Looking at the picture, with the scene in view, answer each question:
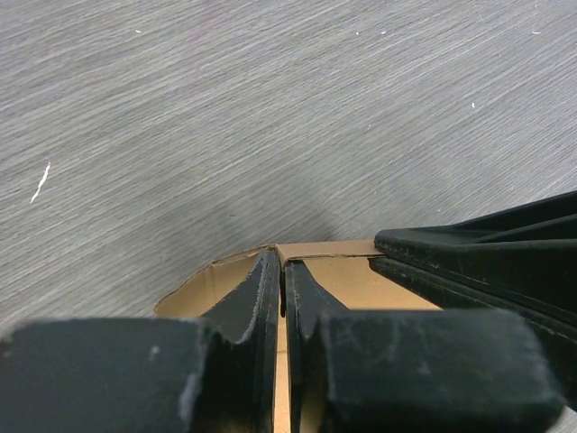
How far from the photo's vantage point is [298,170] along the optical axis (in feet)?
0.80

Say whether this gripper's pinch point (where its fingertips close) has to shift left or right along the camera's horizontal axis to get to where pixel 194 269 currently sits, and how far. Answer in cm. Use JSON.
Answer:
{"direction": "left", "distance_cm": 5.6}

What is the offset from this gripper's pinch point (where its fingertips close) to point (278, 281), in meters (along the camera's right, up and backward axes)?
(0.000, -0.003, 0.033)

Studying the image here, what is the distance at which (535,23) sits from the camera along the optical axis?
0.30 meters

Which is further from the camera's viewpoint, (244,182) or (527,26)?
(527,26)

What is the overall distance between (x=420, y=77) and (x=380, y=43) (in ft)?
0.13

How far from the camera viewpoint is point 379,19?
0.872ft

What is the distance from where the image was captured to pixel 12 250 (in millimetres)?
201

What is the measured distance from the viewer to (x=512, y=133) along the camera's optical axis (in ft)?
0.93

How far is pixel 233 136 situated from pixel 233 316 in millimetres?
173

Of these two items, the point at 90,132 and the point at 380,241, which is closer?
the point at 380,241

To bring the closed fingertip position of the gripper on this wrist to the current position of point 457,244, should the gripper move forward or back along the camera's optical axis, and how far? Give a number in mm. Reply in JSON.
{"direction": "back", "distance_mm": 39}

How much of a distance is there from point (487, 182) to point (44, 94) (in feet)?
1.03

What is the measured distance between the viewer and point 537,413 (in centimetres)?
2.9

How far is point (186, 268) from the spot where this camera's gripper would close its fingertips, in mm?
95

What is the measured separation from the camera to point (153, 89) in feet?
0.74

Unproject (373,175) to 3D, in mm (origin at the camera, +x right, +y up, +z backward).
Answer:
(60, 31, -254)

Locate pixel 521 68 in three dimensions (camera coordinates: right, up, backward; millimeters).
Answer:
(193, 125, -292)

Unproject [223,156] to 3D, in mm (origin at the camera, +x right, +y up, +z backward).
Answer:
(-43, 40, -232)

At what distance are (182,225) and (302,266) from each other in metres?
0.12

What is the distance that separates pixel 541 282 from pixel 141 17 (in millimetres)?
257

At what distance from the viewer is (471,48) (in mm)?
282

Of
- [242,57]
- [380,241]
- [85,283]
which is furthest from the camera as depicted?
[242,57]

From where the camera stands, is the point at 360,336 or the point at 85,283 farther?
the point at 85,283

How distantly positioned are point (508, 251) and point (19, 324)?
0.24 metres

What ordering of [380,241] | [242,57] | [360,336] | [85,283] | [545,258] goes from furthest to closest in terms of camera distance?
[242,57] → [85,283] → [380,241] → [545,258] → [360,336]

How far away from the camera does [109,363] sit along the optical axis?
31mm
